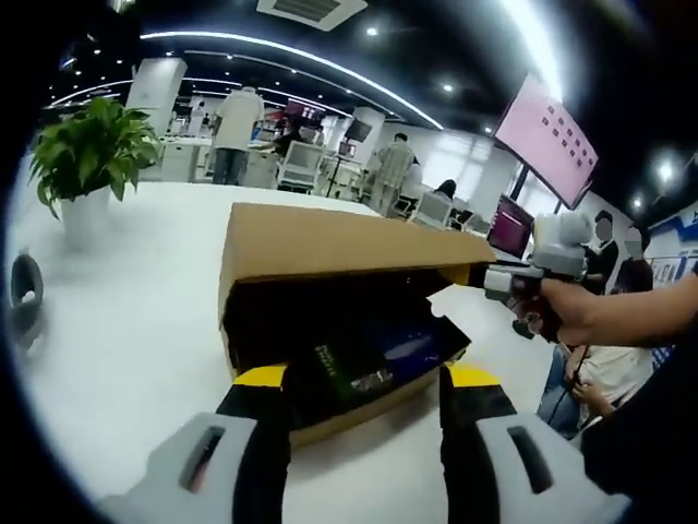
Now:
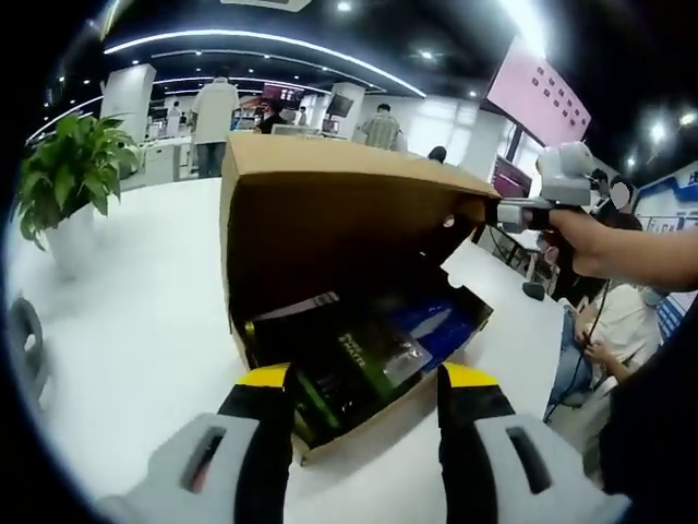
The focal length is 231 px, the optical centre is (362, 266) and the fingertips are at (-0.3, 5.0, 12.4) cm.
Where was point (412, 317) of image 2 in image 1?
[390, 339]
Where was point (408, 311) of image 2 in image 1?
[386, 334]
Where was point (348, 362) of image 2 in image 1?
[320, 370]
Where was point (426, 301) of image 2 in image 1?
[407, 327]
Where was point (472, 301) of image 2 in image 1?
[452, 331]
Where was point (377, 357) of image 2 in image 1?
[349, 370]
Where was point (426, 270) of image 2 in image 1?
[412, 298]
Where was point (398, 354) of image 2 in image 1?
[369, 370]
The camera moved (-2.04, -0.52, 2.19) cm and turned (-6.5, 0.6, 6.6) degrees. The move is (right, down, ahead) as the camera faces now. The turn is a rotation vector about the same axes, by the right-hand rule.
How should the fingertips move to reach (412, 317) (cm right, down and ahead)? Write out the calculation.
In image 1: (390, 339)
Lens distortion: small
With the camera's turn undone = (390, 339) rotated by (6.5, -0.6, -6.6) degrees = (393, 308)
Disparity in x = 393 - 412 = -19 px
Pixels from centre = 393 - 362 = 31 px
Depth = (focal length × move right - pixels from centre × move ahead) / disparity = (231 × (-2.04) - 31 × 2.19) / (-19) = (-471.24 - 67.89) / (-19) = -539.13 / (-19) = 28.4 cm
Right of the camera ≈ 6.5 cm
Down from the camera ≈ 6.5 cm
From the fingertips = (right, down, depth) - fingertips = (6.5, 6.5, 28.4) - (-0.3, 5.0, 12.4) = (6.8, 1.5, 16.0) cm
Is that point where the fingertips would close? no
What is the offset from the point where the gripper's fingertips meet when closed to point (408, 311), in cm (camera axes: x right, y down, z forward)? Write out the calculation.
In image 1: (386, 334)
Lens distortion: small
With the camera's turn undone = (386, 334) rotated by (6.5, -0.6, -6.6) degrees = (389, 303)
Disparity in x = 389 - 408 = -19 px
Pixels from centre = 389 - 362 = 27 px
Depth = (focal length × move right - pixels from centre × move ahead) / disparity = (231 × (-2.04) - 27 × 2.19) / (-19) = (-471.24 - 59.13) / (-19) = -530.37 / (-19) = 27.9 cm
Right of the camera ≈ 5.8 cm
Down from the camera ≈ 5.6 cm
From the fingertips = (right, down, depth) - fingertips = (5.8, 5.6, 27.9) - (-0.3, 5.0, 12.4) = (6.1, 0.6, 15.5) cm
Is that point where the fingertips would close? no
